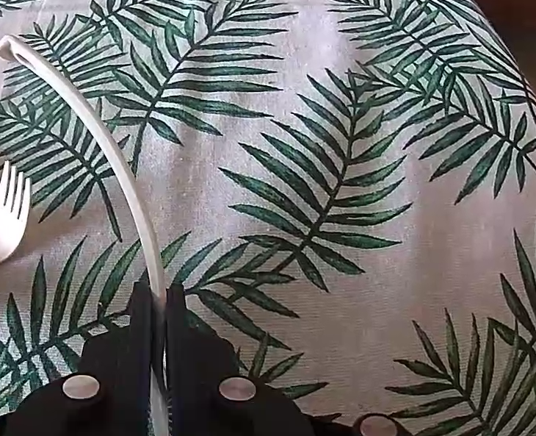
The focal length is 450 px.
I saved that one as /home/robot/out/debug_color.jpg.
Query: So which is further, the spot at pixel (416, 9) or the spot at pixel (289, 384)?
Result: The spot at pixel (416, 9)
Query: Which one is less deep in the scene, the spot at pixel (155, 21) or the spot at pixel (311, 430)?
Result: The spot at pixel (311, 430)
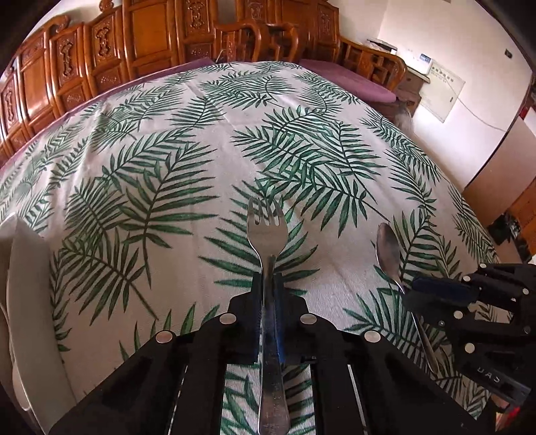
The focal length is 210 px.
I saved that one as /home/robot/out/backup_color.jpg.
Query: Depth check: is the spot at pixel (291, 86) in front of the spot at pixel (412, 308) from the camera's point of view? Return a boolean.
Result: False
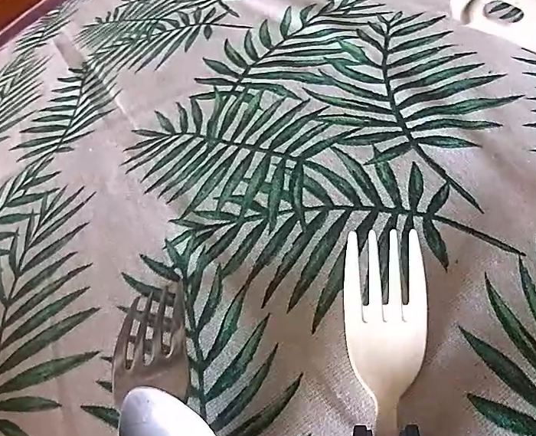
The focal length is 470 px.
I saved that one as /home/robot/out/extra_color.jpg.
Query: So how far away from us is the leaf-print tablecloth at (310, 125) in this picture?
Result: Roughly 20.2 centimeters
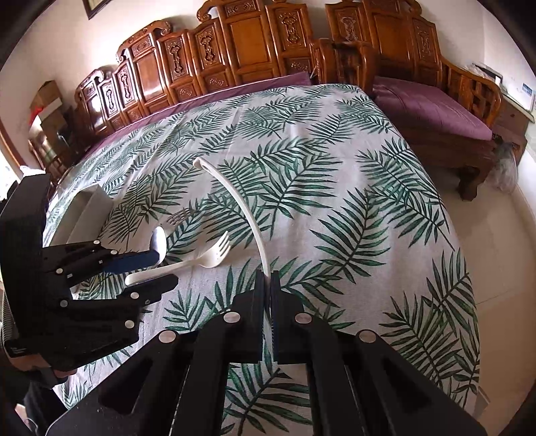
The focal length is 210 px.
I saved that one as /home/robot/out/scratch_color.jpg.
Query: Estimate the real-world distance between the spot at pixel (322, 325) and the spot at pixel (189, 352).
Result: Roughly 5.4 centimeters
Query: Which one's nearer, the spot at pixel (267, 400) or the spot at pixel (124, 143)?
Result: The spot at pixel (267, 400)
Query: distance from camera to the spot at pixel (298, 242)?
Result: Roughly 19.8 centimeters
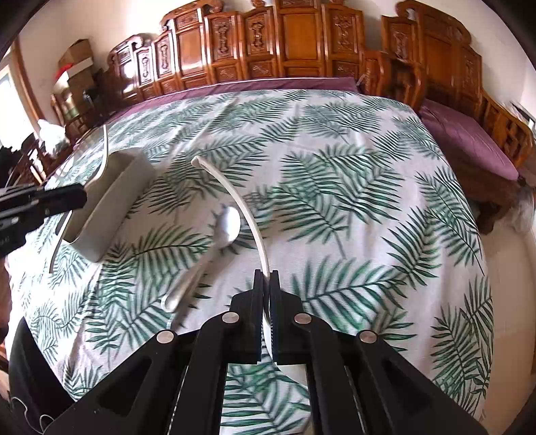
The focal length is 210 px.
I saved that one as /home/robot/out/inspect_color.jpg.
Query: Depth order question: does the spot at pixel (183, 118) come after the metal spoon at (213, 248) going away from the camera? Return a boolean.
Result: True
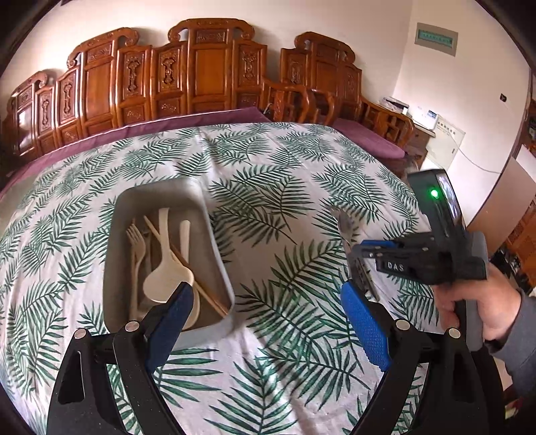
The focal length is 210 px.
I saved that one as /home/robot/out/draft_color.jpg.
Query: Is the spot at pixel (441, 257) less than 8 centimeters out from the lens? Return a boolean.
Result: False
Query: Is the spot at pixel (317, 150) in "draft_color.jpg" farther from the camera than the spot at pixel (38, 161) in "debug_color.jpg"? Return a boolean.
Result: True
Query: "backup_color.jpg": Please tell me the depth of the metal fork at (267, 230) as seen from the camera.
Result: Roughly 14.2 centimeters
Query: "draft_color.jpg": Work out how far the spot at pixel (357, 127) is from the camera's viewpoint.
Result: Roughly 114.8 centimeters
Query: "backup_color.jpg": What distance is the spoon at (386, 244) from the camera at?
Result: Roughly 15.4 centimeters
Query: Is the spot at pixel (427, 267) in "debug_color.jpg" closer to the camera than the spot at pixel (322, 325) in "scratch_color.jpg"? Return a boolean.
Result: False
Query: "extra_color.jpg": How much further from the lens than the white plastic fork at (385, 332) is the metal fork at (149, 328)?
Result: Roughly 2.5 centimeters
